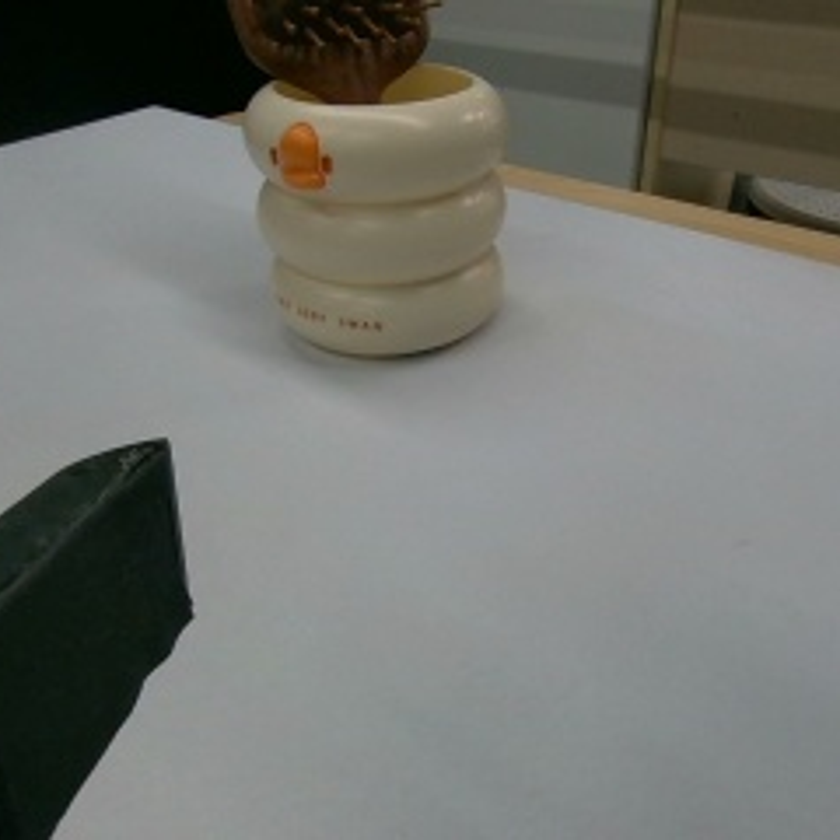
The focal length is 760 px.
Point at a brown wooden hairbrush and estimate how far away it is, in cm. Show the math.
Location: (334, 43)
Edges: (246, 52), (421, 52)
Size in the image = 421 - 246 = 175 px
True size ≈ 6.8 cm
Depth = focal length × true size / size in the image = 760 × 6.8 / 175 = 29.5 cm
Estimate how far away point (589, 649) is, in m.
0.199
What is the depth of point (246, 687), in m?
0.190
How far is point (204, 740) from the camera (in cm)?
17.8
